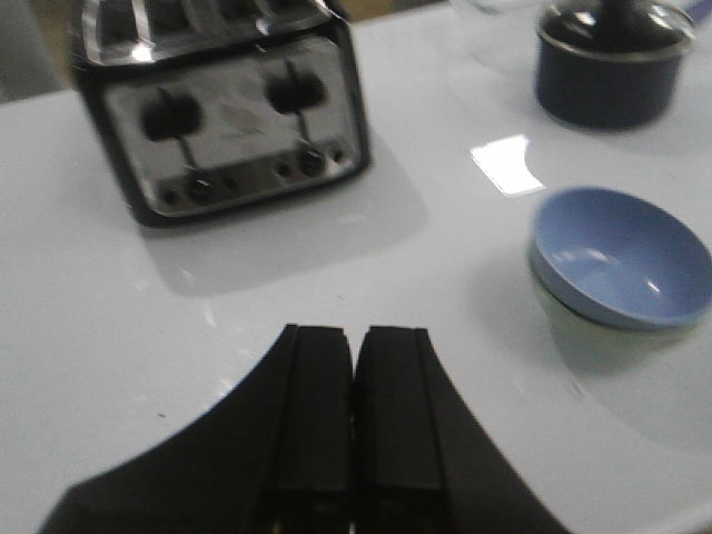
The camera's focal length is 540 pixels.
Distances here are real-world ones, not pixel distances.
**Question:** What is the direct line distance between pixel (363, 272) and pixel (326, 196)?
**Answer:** The direct distance between pixel (363, 272) and pixel (326, 196) works out to 0.124 meters.

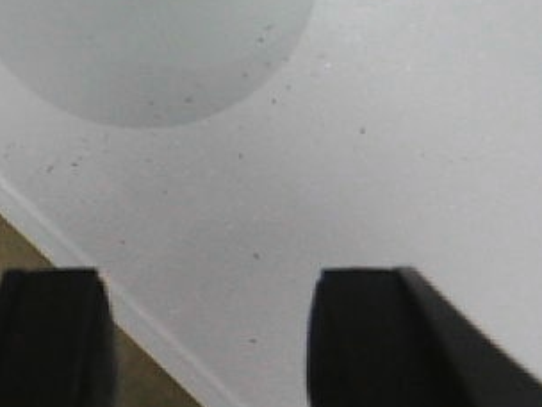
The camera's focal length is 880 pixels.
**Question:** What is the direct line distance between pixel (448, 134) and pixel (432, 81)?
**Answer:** The direct distance between pixel (448, 134) and pixel (432, 81) works out to 0.022 meters.

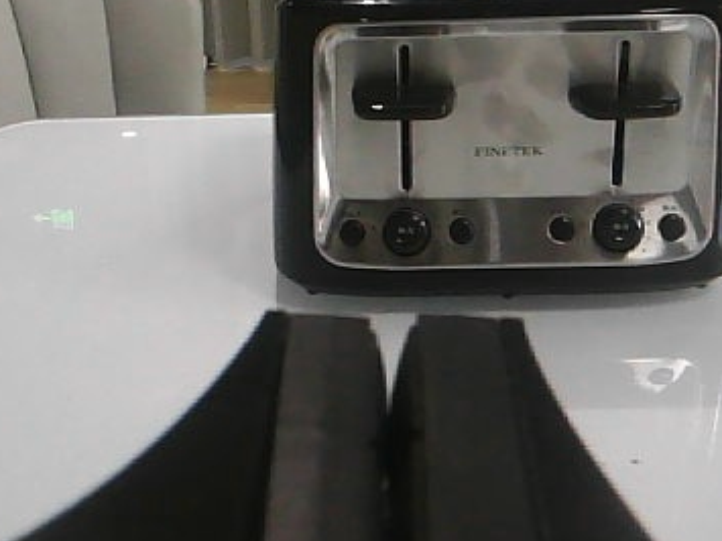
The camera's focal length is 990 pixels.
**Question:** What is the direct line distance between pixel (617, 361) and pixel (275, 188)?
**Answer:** The direct distance between pixel (617, 361) and pixel (275, 188) works out to 0.206 meters.

